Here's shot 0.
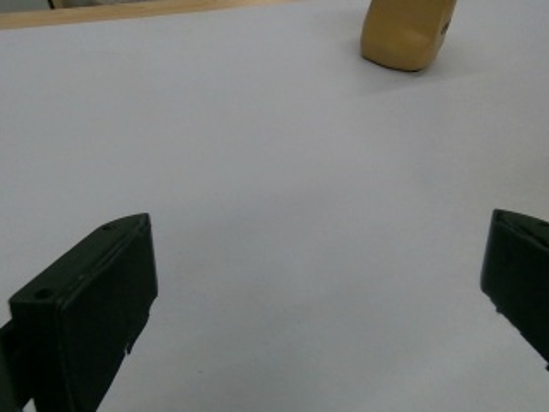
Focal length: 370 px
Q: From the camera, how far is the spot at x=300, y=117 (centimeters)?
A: 25.7
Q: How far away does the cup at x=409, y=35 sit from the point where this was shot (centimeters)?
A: 28.6
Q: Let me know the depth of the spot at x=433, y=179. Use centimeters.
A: 22.3
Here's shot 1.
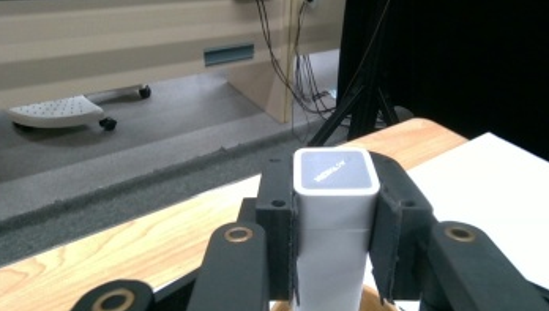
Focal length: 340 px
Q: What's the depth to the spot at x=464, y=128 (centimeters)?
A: 125.4
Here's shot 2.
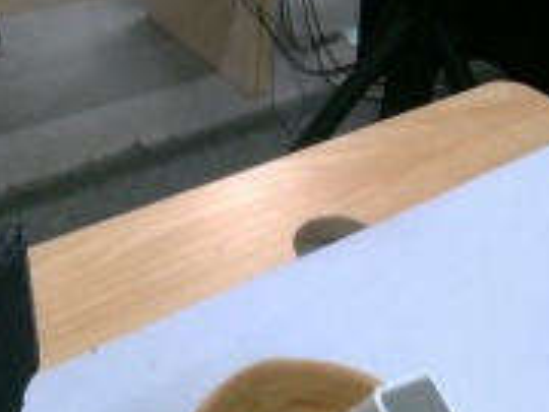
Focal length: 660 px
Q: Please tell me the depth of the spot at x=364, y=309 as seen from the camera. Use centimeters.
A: 30.2
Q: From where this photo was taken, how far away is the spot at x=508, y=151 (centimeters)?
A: 44.3
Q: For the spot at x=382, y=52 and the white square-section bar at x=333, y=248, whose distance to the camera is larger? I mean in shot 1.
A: spot at x=382, y=52
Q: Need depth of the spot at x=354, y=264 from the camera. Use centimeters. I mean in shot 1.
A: 9.4
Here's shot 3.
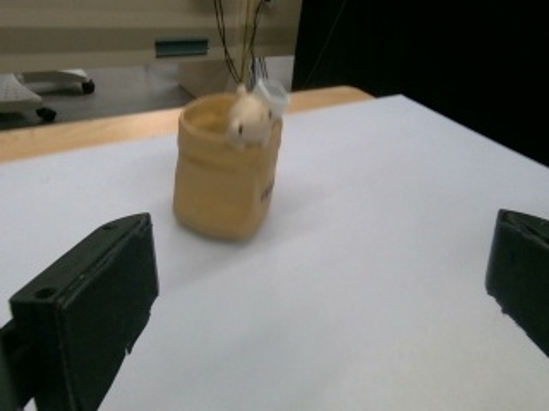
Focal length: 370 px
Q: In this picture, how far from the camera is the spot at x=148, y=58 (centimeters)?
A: 136.0
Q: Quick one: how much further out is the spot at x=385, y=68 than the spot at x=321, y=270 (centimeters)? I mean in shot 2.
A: 107.3
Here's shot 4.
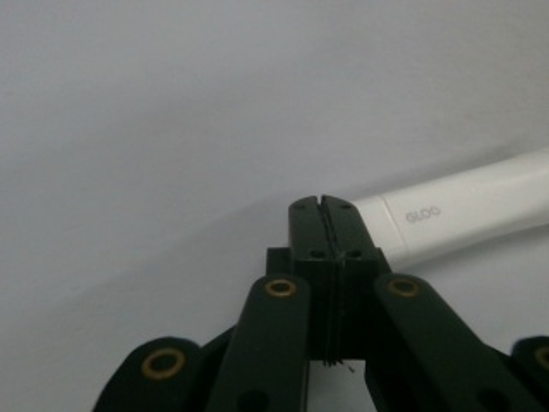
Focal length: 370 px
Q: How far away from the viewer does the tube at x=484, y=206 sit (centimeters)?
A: 9.9
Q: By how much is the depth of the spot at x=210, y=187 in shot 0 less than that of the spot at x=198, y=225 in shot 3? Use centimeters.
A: 4.4
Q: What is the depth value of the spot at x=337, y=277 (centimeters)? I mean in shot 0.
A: 17.4
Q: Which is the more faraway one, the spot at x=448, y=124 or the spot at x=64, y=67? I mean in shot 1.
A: spot at x=448, y=124
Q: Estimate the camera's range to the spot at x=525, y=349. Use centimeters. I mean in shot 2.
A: 29.0
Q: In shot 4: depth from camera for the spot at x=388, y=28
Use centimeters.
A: 16.8
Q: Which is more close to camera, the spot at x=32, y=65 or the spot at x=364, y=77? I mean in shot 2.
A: spot at x=364, y=77
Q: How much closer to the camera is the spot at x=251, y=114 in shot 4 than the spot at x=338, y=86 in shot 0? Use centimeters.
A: 15.1
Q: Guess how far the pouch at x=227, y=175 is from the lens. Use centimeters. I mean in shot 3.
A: 23.2
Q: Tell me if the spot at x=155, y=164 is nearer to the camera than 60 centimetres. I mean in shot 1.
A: no
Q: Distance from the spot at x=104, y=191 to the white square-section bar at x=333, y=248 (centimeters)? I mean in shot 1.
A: 134.9
